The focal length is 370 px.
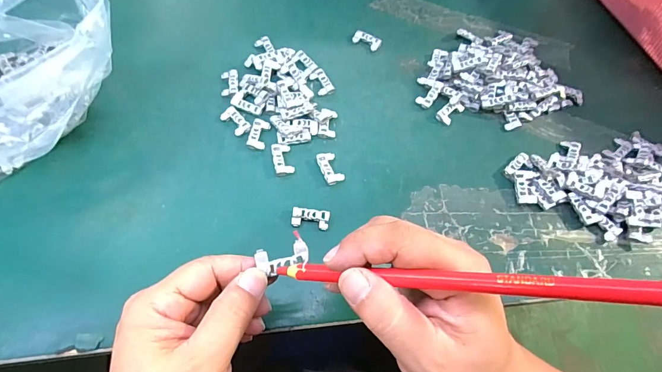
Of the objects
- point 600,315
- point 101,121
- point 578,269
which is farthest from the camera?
point 600,315

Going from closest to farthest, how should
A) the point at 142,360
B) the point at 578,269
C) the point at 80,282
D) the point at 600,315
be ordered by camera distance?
the point at 142,360
the point at 80,282
the point at 578,269
the point at 600,315

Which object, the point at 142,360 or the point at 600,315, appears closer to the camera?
the point at 142,360

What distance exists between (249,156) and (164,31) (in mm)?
194

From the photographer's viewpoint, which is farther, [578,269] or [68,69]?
[578,269]

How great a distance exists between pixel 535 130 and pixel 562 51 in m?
0.13

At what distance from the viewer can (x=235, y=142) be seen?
1.098 ft

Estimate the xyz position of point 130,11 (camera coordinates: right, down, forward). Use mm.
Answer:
(-228, -199, 417)

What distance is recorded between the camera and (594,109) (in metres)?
0.38

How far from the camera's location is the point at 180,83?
1.194ft

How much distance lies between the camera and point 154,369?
168 mm

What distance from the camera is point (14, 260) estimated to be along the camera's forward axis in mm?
273

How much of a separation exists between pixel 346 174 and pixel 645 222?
256 millimetres

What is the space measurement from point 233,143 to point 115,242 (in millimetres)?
124

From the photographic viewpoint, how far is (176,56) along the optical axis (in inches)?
15.09

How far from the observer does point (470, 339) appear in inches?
6.55

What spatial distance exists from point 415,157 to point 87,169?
0.29 metres

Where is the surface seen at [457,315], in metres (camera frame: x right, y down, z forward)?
(0.058, 0.059, 0.170)

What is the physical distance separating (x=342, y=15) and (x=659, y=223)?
370 mm

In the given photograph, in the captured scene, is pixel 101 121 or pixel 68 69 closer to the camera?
pixel 68 69

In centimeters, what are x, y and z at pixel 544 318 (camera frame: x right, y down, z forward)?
(57.6, 35.8, 100.3)

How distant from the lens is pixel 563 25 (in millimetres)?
439

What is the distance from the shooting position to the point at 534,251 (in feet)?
1.00
